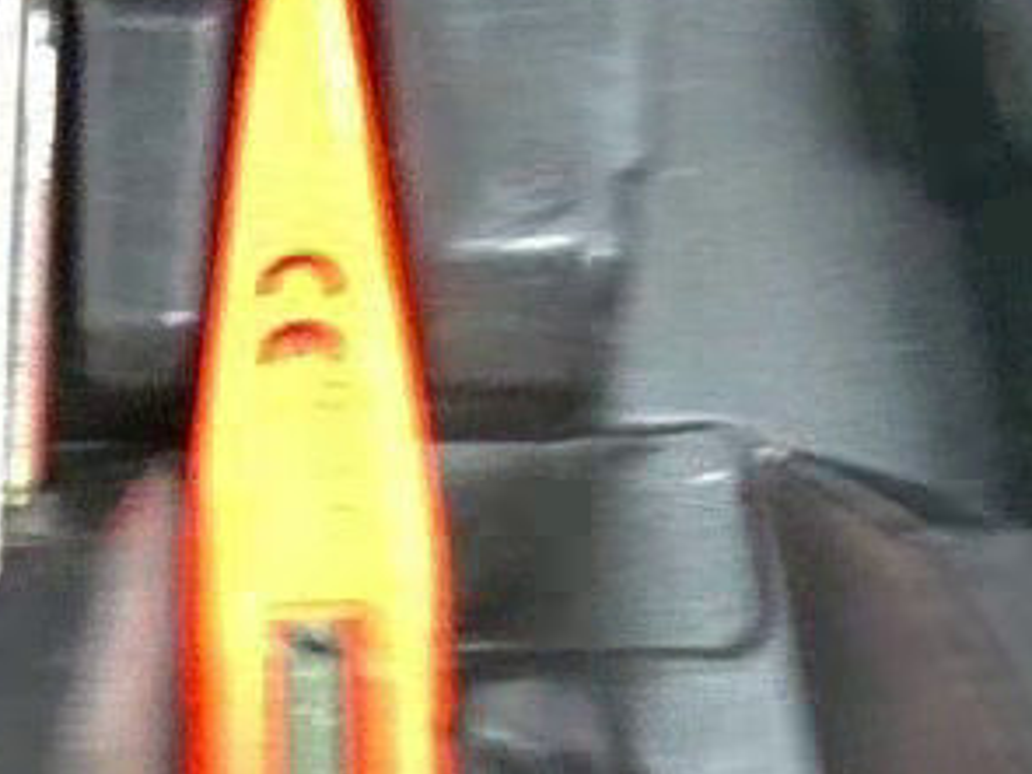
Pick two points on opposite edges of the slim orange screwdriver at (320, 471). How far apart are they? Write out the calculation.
Real size ≈ 1.6 cm
Opposite edges: (190, 471), (435, 471)
Size in pixels = 435 - 190 = 245 px
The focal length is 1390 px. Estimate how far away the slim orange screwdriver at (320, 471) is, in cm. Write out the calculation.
Distance = focal length · real size / size in pixels = 1390 · 1.6 / 245 = 9.1 cm
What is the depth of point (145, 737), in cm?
8.6
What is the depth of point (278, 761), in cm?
8.6
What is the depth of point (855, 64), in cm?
12.2
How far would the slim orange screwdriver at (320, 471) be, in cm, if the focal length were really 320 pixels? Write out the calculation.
Distance = focal length · real size / size in pixels = 320 · 1.6 / 245 = 2.1 cm
